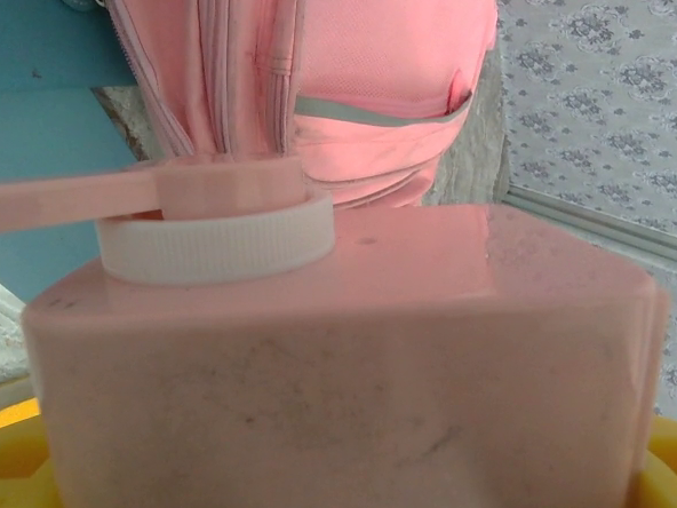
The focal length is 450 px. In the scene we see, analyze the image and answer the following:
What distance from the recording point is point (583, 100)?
0.59 meters

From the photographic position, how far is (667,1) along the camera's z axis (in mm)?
434

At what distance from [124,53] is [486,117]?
51.4cm

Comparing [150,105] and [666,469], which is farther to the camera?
[150,105]

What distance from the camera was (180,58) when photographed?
0.685 ft

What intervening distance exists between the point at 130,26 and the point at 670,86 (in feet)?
1.88

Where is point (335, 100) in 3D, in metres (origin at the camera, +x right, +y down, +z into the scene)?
(-0.001, -0.087, 0.253)

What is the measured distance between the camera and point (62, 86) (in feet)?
0.66

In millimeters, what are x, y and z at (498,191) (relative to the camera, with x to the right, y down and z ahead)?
(276, -108, 768)

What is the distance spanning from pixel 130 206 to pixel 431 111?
1.055 ft

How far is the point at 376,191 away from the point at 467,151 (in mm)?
315

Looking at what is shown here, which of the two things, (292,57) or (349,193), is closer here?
(292,57)

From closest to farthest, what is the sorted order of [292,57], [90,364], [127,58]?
[90,364] < [127,58] < [292,57]

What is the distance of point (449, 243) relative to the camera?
0.07 meters

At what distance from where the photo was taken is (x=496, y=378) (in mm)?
52

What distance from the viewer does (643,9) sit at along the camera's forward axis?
452 mm

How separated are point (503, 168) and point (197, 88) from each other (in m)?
0.63

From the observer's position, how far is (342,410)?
2.03 inches

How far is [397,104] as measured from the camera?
1.001ft

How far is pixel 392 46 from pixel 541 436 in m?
0.28

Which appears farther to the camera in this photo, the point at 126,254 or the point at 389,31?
the point at 389,31

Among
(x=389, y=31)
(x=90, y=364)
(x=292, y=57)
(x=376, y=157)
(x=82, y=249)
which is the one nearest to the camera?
(x=90, y=364)

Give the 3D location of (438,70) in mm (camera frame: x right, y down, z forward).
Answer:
(77, -141, 340)
